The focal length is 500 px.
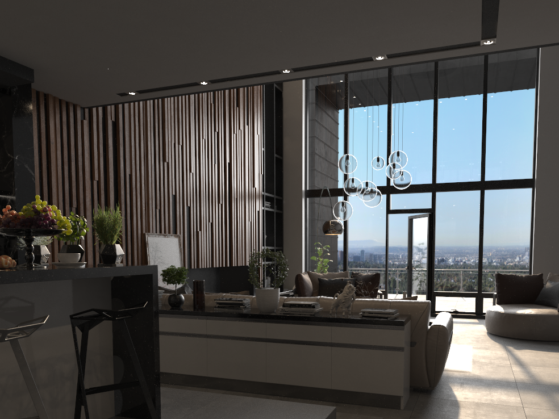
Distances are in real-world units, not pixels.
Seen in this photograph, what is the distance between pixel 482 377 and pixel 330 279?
396 cm

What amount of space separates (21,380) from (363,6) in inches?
108

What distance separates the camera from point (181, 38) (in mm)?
3549

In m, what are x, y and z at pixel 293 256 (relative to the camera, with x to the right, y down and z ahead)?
(0.29, 0.98, 10.32)

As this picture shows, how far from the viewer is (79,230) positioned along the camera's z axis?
290 centimetres

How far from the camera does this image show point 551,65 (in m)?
8.88

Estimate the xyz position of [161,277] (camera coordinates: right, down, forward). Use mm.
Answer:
(-1432, 816, 5972)

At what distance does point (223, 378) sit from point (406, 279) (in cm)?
1075

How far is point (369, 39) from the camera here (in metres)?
3.55

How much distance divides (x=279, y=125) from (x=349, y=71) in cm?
652

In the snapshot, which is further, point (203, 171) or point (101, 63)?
point (203, 171)

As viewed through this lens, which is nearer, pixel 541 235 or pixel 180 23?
pixel 180 23

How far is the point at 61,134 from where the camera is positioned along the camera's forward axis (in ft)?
15.8

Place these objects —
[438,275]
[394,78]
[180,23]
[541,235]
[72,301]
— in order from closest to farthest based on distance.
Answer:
[72,301] → [180,23] → [541,235] → [438,275] → [394,78]

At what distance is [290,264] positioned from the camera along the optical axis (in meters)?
10.3

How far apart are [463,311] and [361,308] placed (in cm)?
580

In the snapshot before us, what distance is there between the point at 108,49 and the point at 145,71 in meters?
0.44

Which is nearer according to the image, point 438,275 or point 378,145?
point 438,275

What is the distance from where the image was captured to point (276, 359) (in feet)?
13.3

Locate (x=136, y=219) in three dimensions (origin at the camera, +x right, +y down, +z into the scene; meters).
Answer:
(-1.64, 0.12, 5.75)

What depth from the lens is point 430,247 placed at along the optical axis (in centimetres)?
956

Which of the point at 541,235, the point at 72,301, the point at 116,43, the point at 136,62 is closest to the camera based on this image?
the point at 72,301

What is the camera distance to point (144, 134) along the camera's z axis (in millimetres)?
5989
